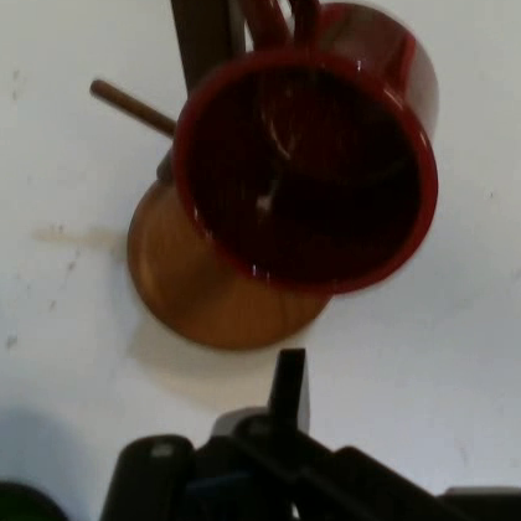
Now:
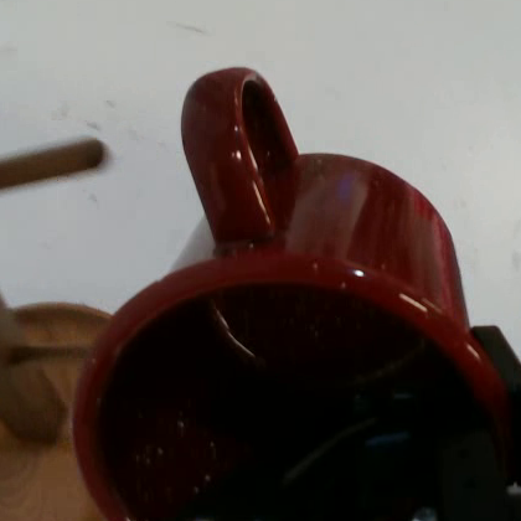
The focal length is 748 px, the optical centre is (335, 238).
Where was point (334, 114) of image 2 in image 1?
[497, 2]
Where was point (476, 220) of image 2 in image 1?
out of view
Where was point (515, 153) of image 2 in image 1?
out of view
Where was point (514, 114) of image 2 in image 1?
out of view
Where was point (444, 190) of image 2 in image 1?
out of view
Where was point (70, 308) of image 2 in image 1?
hidden
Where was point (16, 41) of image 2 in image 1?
out of view
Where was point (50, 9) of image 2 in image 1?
out of view
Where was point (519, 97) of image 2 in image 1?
out of view
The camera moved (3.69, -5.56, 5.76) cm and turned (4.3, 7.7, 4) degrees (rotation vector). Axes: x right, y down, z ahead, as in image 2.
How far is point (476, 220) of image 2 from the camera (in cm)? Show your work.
Same point in image 1: out of view, so can't triangulate
Depth ≈ 56.5 cm
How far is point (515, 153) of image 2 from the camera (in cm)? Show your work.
Same point in image 1: out of view, so can't triangulate
Depth ≈ 59.9 cm
